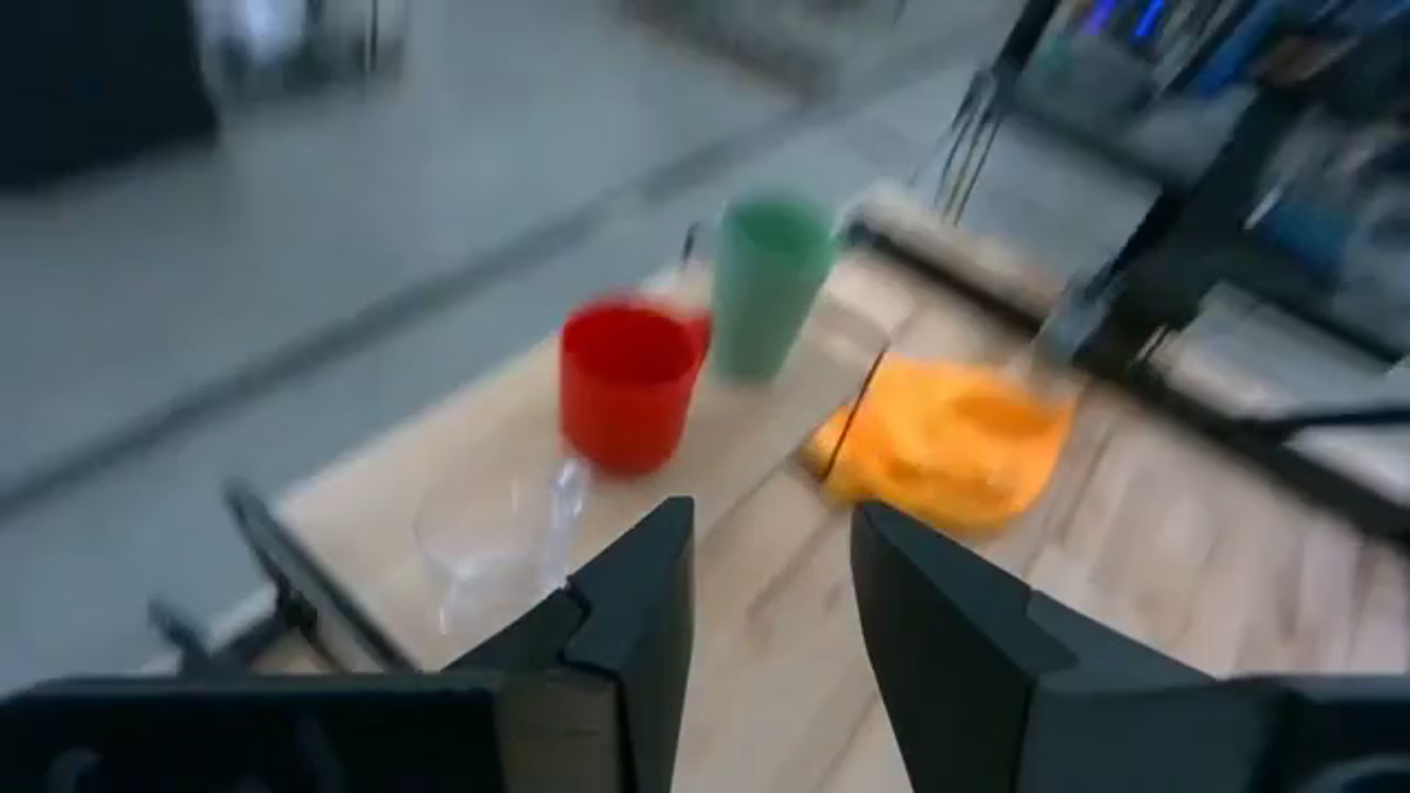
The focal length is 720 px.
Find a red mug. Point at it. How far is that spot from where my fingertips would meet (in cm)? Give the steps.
Where the fingertips would meet: at (777, 528), depth ~ 11.0 cm
Red mug: at (633, 349), depth ~ 46.3 cm
Ahead = object depth - fingertip depth = 46.3 - 11.0 = 35.3 cm
Right of the fingertips ~ -6.1 cm
Down from the fingertips ~ -5.4 cm
Straight-line distance = sqrt(ahead**2 + right**2 + down**2) = sqrt(35.3**2 + (-6.1)**2 + (-5.4)**2) = 36.2 cm
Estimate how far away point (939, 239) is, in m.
1.06
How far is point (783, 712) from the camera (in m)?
0.51
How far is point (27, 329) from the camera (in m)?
1.55
